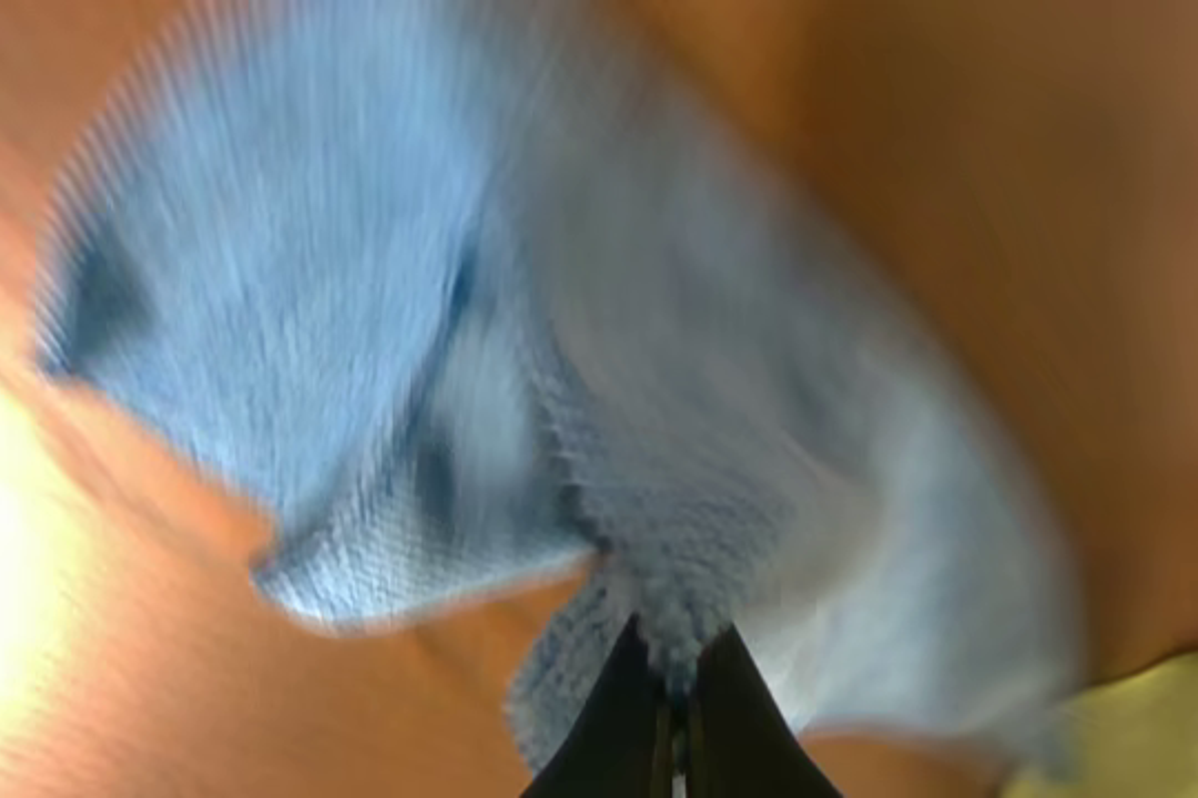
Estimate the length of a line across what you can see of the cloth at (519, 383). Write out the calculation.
Physical size ≈ 28.6 cm
Endpoints: (157, 58), (907, 732)
Size in pixels = sqrt((907 - 157)^2 + (732 - 58)^2) = 1008 px
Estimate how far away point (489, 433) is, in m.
0.180
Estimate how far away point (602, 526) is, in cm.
19.4
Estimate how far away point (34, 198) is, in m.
0.139
